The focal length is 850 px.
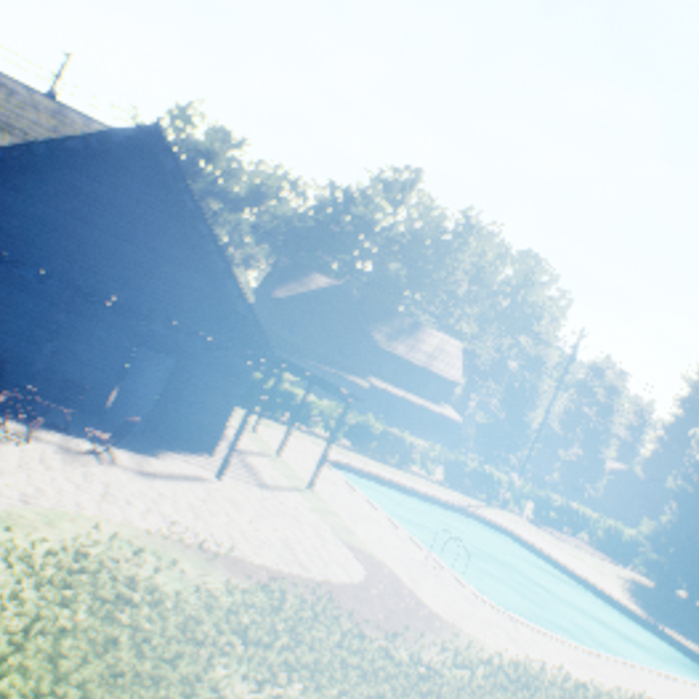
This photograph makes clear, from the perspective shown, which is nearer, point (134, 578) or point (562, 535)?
point (134, 578)

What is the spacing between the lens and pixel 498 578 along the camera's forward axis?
126 feet

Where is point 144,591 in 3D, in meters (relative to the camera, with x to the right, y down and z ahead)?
(-2.65, 3.32, 12.45)

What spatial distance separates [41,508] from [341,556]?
7013 mm

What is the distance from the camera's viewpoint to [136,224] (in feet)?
81.2

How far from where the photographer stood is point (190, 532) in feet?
54.4

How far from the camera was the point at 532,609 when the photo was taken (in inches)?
1383

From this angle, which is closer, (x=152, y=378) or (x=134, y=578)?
(x=134, y=578)

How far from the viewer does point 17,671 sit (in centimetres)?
894

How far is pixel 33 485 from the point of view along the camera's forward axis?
15785 mm

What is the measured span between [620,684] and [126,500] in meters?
10.8

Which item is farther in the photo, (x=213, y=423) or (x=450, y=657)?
(x=213, y=423)

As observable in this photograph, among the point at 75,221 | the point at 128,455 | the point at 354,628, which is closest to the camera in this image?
the point at 354,628

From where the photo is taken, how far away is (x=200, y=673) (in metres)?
10.3

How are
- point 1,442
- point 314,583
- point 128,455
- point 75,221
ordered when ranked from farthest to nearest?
1. point 75,221
2. point 128,455
3. point 1,442
4. point 314,583

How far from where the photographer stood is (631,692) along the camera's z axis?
17.3 m

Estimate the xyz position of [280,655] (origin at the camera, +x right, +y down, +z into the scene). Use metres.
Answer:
(-0.83, 4.16, 11.96)

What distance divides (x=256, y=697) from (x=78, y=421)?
14304 millimetres

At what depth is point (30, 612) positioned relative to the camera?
10.5 m

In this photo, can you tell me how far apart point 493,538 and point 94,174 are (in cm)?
2448

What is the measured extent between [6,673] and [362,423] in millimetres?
38164

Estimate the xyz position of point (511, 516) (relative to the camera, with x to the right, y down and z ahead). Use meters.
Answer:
(9.05, 9.24, 45.79)

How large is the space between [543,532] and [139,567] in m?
34.3
